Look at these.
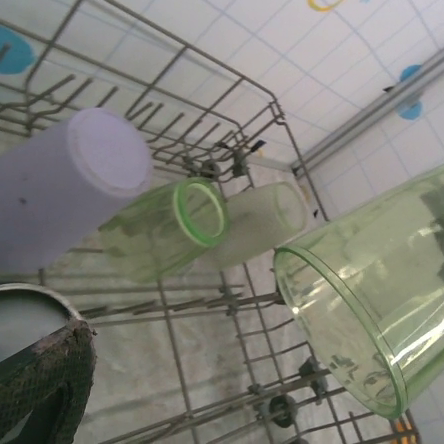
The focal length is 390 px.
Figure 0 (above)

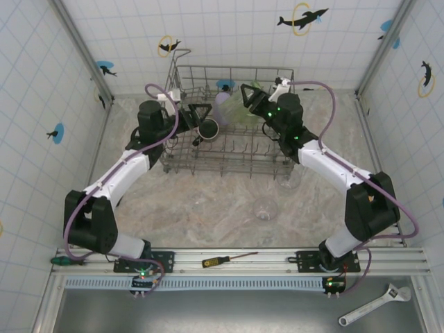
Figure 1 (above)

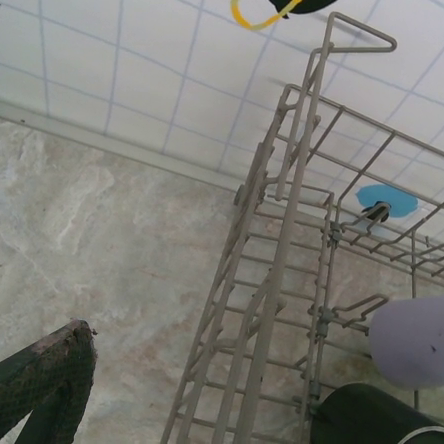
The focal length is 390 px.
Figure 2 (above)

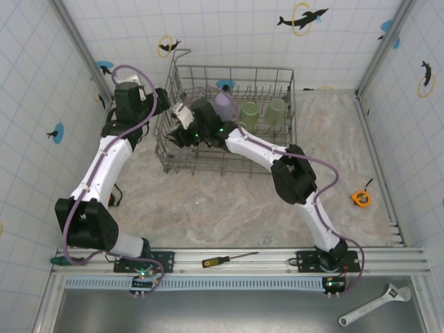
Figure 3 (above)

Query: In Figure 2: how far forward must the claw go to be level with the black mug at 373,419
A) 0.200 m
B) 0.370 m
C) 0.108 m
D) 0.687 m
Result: C
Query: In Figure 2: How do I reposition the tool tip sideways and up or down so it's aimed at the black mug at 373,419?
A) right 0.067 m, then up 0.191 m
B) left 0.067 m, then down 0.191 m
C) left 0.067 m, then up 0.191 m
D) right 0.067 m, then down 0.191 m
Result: D
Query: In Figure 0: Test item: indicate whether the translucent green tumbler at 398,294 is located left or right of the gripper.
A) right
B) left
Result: A
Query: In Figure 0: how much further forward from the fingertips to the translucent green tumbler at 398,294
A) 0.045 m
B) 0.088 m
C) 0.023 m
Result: A
